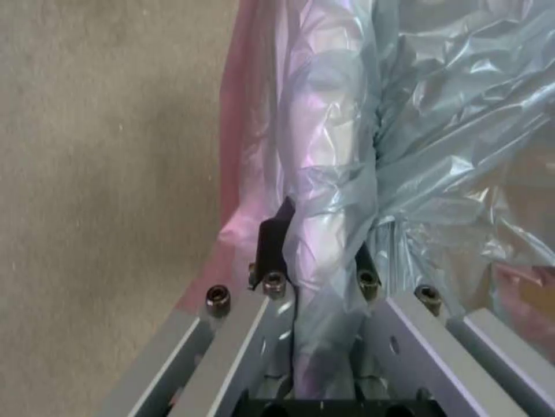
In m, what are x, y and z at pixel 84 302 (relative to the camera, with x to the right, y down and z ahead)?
(-0.203, 0.075, 0.299)

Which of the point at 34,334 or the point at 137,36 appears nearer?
the point at 34,334

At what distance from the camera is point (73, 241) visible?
1.006 ft

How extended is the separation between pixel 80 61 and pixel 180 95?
0.384ft

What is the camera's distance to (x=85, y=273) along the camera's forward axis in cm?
30.4

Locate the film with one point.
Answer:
[323, 248]

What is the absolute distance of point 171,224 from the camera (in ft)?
1.07

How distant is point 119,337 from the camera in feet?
0.98

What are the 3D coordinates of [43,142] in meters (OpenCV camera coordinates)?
(-0.259, -0.054, 0.314)

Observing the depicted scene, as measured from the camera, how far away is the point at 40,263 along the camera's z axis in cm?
29.7

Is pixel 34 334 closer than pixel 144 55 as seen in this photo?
Yes

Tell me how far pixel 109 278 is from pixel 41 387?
9.5cm

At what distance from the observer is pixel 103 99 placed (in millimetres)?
332

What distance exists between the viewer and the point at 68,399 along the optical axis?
281 millimetres

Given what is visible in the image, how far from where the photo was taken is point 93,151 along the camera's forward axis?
1.059ft

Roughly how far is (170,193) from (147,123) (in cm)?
7.0

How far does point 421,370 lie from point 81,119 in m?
0.38
